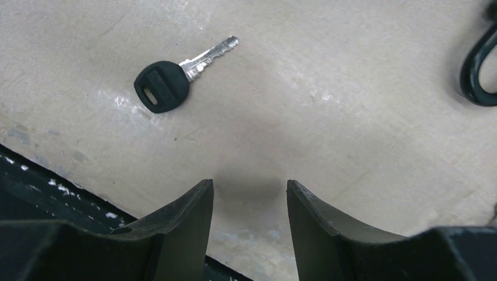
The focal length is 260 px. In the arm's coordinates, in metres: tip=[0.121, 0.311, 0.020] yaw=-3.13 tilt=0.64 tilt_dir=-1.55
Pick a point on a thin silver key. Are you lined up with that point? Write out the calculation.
Thin silver key: pixel (194, 65)
Going straight down, the gripper lands at: (250, 182)
Offset right in the picture ~ -0.031 m
Offset up in the picture ~ 0.070 m
Picture right, in the arm's axes = (cos(yaw), sin(yaw)) = (cos(-3.13), sin(-3.13)) = (-1.000, -0.012)
Picture up, in the arm's axes = (-sin(yaw), cos(yaw)) = (0.012, -1.000)
Move = offset right * picture right + offset up * picture up = -0.031 * (-1.000, -0.012) + 0.070 * (0.012, -1.000) = (0.032, -0.070) m
Goal = tip + move = (0.121, 0.311) + (0.032, -0.070) = (0.153, 0.241) m
Length of the move = sqrt(0.032**2 + (-0.070)**2) = 0.077 m
Lined up (within 0.02 m)? 0.077 >= 0.02, so no
